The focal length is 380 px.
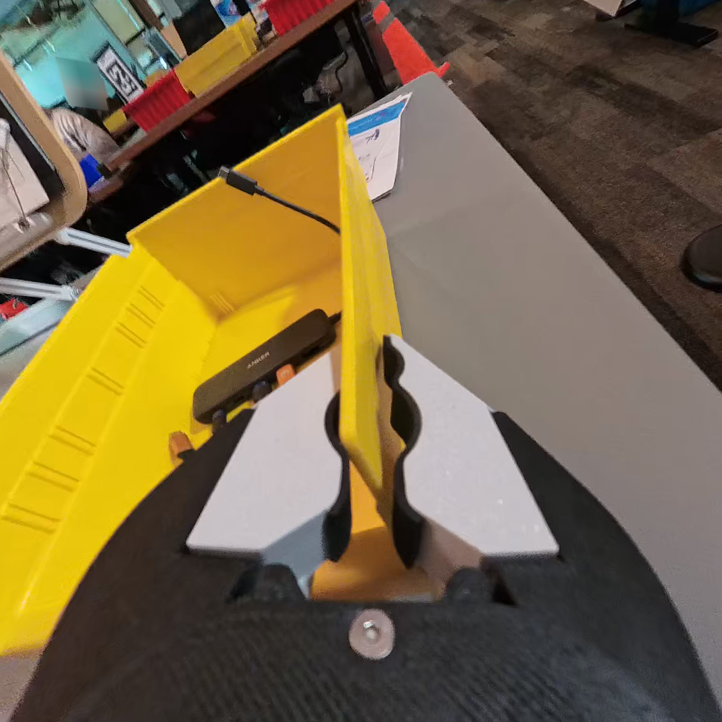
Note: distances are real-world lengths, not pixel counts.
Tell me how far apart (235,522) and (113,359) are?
0.25 m

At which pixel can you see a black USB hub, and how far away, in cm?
[265,368], 27.2 cm

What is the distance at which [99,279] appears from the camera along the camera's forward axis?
28.9 cm

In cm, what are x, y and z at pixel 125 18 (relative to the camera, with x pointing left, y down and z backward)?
(302.9, -443.2, -519.7)

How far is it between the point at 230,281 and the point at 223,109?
67.03 inches

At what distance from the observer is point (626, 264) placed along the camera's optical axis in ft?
3.53

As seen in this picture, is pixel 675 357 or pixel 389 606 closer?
pixel 389 606

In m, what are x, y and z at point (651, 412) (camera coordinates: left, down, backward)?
(-0.121, 0.022, -0.153)

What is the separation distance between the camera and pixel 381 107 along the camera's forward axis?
1.864ft

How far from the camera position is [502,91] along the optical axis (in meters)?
2.15

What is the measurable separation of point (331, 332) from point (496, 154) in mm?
225

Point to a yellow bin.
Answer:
[68,432]

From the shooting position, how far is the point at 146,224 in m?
0.32

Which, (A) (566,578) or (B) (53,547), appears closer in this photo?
(A) (566,578)

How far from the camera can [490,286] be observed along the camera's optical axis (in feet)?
0.80

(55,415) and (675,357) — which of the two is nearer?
(675,357)

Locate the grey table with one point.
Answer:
(536,358)

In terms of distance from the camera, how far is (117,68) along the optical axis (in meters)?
2.25

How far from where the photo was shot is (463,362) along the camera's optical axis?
21.5cm

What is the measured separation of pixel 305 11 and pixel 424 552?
183.3 centimetres
